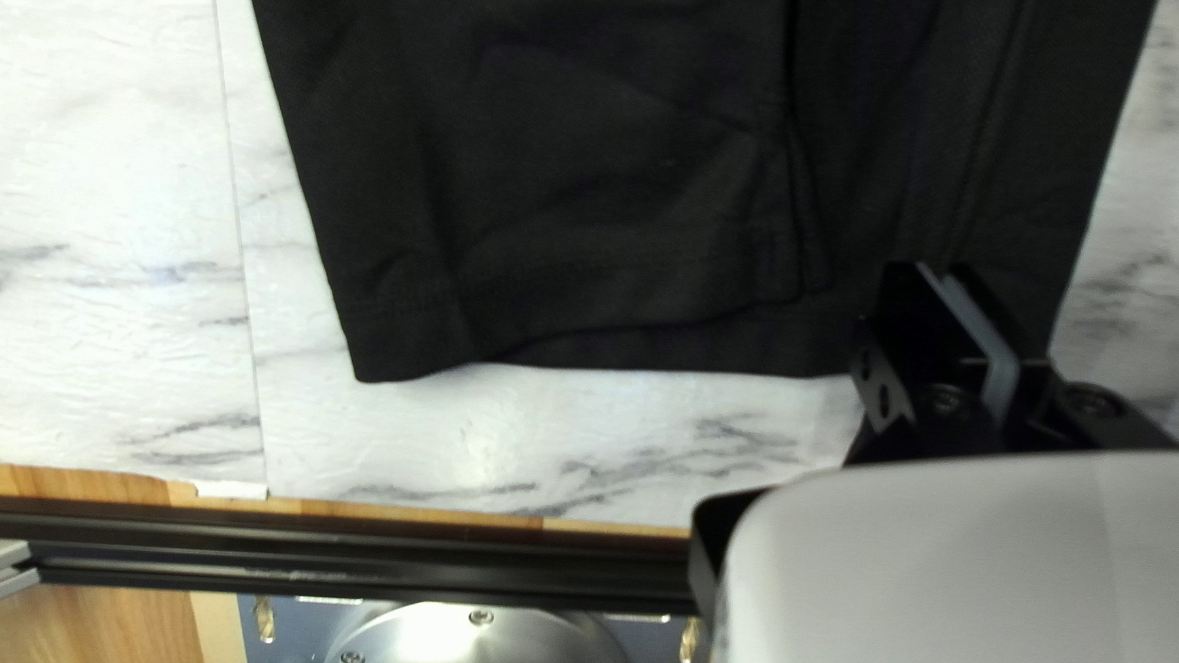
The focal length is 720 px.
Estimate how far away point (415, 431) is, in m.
0.240
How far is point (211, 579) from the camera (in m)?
0.250
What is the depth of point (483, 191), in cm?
19.7
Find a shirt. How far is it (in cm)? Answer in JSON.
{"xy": [585, 187], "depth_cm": 19.8}
